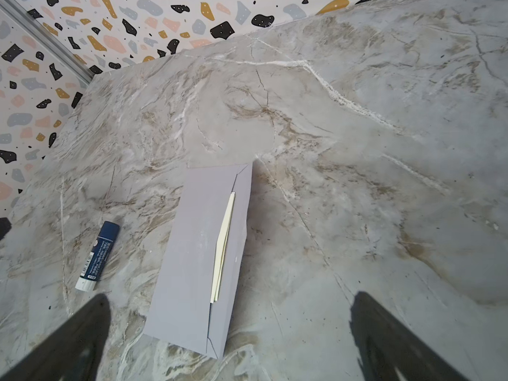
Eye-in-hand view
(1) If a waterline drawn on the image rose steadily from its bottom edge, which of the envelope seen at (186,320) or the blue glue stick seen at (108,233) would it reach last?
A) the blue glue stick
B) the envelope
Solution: A
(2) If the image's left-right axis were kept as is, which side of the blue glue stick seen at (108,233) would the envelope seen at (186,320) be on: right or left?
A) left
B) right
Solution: B
